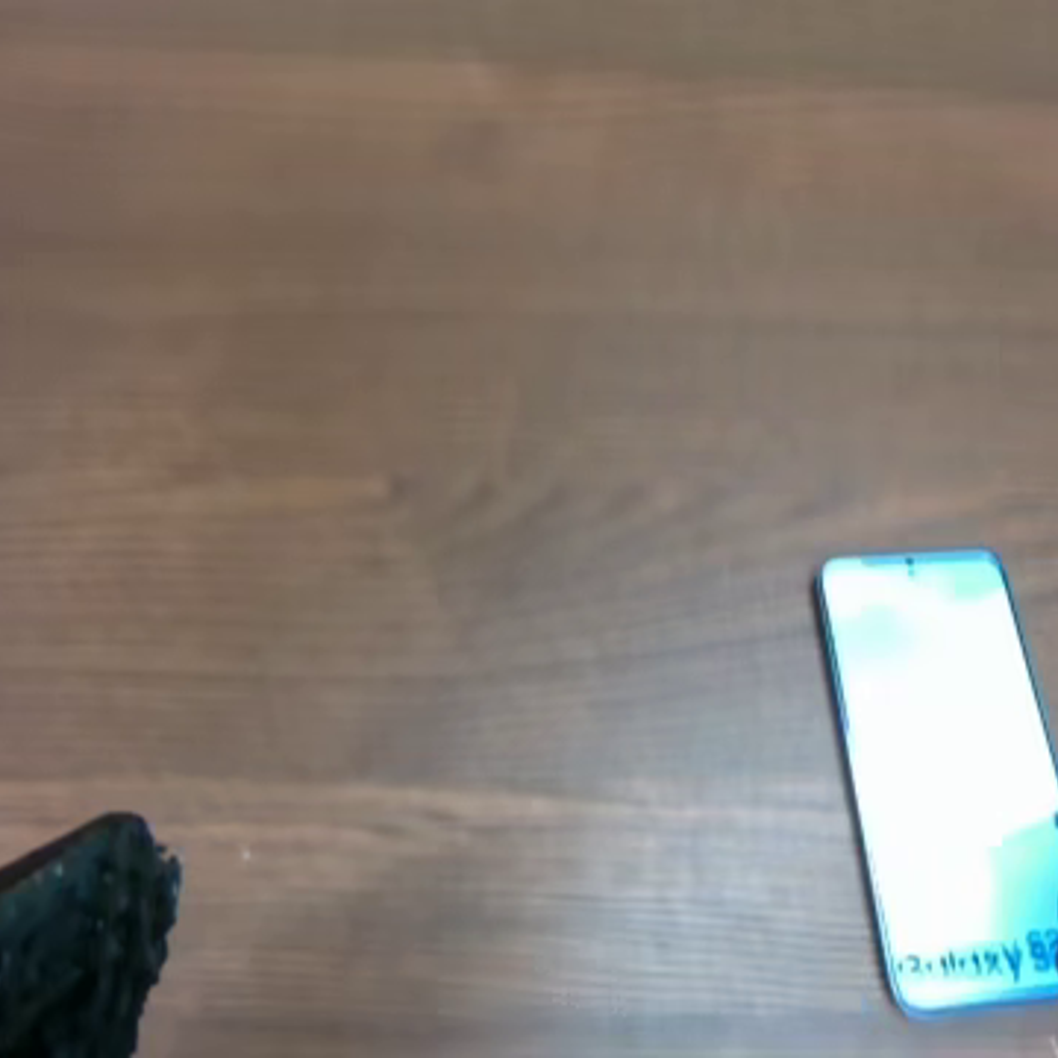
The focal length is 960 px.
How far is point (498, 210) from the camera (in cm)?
44.7
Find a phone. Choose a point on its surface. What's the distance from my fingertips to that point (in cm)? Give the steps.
Where the fingertips would meet: at (618, 868), depth ~ 9.5 cm
Phone: at (962, 806), depth ~ 33.2 cm
Ahead = object depth - fingertip depth = 33.2 - 9.5 = 23.7 cm
Right of the fingertips ~ 11.7 cm
Down from the fingertips ~ 6.2 cm
Straight-line distance = sqrt(ahead**2 + right**2 + down**2) = sqrt(23.7**2 + 11.7**2 + 6.2**2) = 27.1 cm
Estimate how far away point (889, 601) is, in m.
0.36
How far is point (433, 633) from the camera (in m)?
0.35
